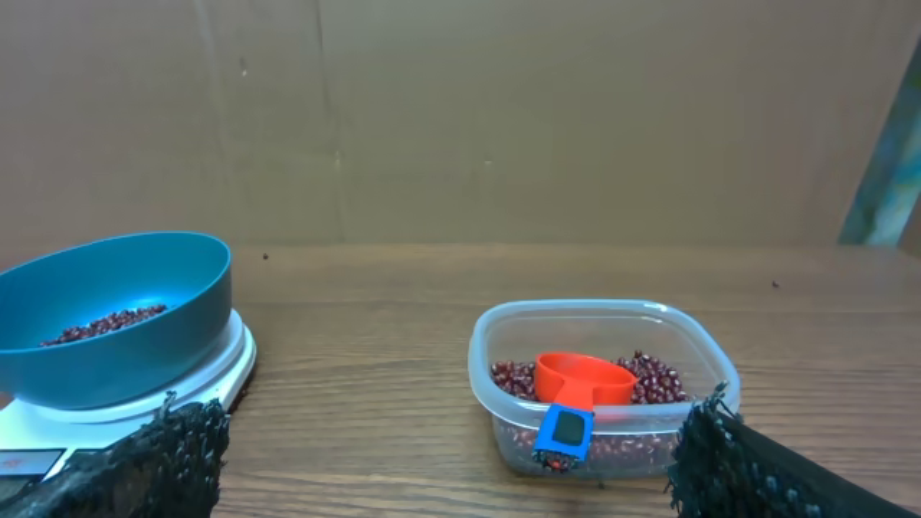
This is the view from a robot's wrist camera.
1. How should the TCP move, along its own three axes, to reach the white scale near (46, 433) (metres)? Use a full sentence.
In the end effector's own frame, reaching the white scale near (46, 433) takes a move of 0.272 m to the left, 0.163 m down and 0.156 m forward.
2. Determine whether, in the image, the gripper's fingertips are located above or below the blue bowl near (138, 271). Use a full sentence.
The gripper's fingertips appear below the blue bowl near (138, 271) in the image.
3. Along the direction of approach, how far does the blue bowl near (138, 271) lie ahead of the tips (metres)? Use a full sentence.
Moving straight along its axis, the tool tip reaches the level of the blue bowl near (138, 271) after 0.288 m.
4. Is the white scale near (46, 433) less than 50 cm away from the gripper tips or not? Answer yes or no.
Yes.
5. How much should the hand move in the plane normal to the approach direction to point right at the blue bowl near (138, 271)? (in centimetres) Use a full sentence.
In the end effector's frame, pointing the fingers straight at the blue bowl near (138, 271) calls for a shift of 27.8 cm to the left and 10.7 cm down.
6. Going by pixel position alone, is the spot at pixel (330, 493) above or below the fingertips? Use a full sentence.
The spot at pixel (330, 493) appears below the fingertips in the picture.
